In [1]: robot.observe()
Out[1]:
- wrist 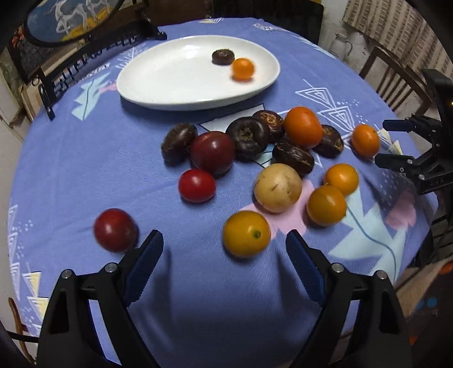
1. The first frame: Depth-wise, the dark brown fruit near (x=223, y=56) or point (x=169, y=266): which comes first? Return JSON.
{"value": "point (x=169, y=266)"}
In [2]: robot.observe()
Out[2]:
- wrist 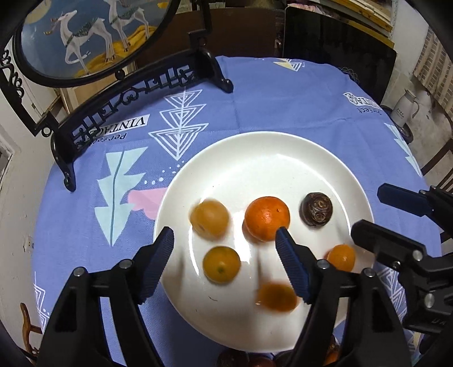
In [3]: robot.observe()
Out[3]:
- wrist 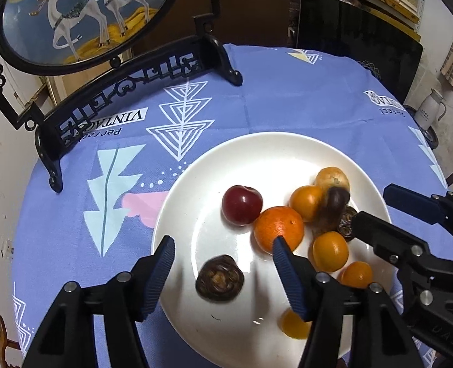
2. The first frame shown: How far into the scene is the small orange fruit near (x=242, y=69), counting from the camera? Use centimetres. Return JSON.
{"value_cm": 20.7}
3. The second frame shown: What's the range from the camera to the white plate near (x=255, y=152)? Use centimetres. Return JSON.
{"value_cm": 22.1}
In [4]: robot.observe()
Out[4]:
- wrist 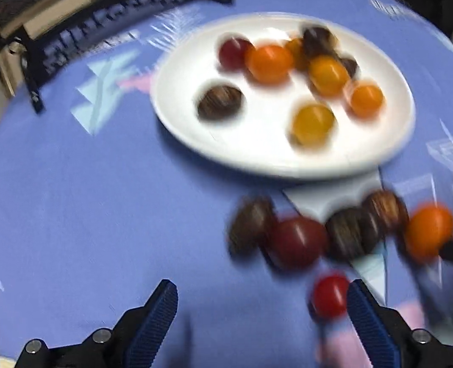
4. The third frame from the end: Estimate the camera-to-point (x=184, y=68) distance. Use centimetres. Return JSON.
{"value_cm": 30.2}
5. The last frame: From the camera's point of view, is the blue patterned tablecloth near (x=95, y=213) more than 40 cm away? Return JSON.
{"value": false}
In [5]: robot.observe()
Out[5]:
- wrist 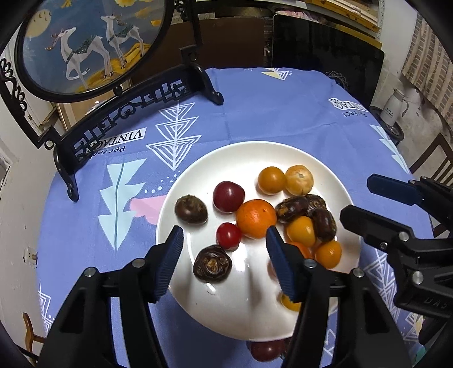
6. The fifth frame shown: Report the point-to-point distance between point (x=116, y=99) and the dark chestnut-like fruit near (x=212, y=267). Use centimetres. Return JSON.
{"value_cm": 33.6}
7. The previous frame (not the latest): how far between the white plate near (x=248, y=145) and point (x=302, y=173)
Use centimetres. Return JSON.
{"value_cm": 6.3}
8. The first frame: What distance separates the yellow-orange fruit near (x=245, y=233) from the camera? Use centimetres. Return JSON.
{"value_cm": 10.9}
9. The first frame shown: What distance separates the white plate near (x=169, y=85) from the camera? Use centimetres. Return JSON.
{"value_cm": 21.9}
